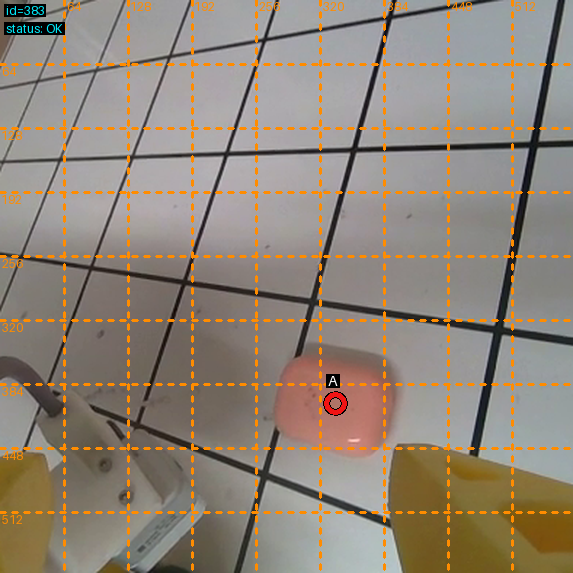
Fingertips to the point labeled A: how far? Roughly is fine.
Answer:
20cm
